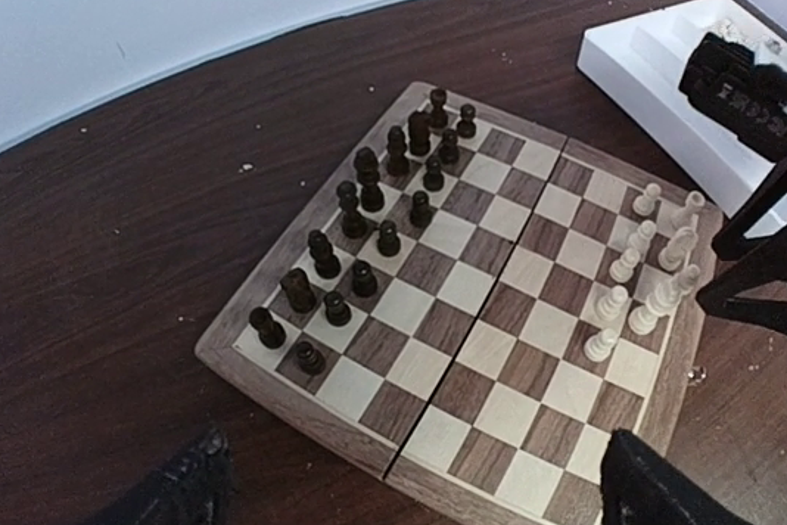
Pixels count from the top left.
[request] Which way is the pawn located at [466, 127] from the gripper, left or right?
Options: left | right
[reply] right
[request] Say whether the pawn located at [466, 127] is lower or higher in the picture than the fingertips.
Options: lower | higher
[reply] higher
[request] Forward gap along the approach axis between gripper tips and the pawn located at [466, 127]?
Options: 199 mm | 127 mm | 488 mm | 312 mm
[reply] 312 mm
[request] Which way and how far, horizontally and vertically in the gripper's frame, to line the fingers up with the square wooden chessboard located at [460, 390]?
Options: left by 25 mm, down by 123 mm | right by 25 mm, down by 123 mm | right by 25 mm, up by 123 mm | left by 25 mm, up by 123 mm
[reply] right by 25 mm, down by 123 mm
